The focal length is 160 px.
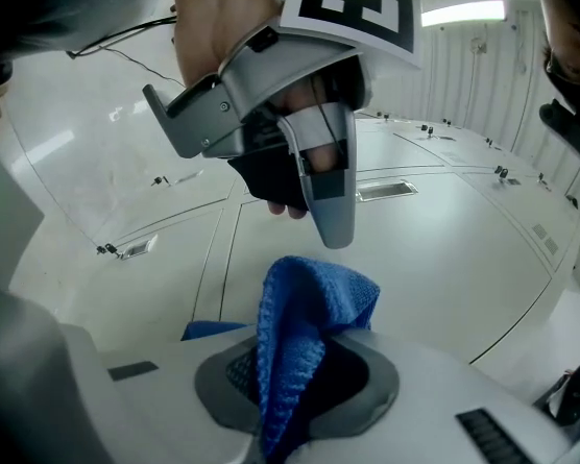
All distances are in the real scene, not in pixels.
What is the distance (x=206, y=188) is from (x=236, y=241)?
22.4 centimetres

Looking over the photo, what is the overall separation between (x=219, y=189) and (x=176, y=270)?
19.7 cm

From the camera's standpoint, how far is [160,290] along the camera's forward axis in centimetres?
15.7

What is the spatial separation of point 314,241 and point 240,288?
90mm

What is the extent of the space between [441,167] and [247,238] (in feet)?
1.32

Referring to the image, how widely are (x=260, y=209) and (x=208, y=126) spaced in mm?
155

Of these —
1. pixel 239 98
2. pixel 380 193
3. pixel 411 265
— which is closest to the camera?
pixel 239 98

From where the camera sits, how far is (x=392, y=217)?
17.0cm

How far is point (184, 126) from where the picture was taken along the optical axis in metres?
0.08

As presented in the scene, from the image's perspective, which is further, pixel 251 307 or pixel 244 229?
pixel 244 229

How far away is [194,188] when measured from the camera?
14.07 inches

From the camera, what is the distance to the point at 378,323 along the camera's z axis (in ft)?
0.32

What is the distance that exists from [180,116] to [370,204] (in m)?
0.21

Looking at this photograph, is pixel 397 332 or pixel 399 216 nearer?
pixel 397 332

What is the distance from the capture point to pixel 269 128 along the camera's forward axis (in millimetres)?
97

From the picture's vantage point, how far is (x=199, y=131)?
8.2 centimetres

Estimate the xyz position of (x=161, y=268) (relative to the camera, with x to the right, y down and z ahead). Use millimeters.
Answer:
(-178, 48, 182)

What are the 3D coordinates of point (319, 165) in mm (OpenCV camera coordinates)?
(17, -38, 86)

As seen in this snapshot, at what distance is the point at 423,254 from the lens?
0.417ft

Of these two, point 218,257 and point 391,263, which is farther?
point 218,257

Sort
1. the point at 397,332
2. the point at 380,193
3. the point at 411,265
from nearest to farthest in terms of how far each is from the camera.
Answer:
the point at 397,332, the point at 411,265, the point at 380,193

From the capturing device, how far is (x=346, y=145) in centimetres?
7.4

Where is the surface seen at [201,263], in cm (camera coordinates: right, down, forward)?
(-10.6, 3.7, 17.6)
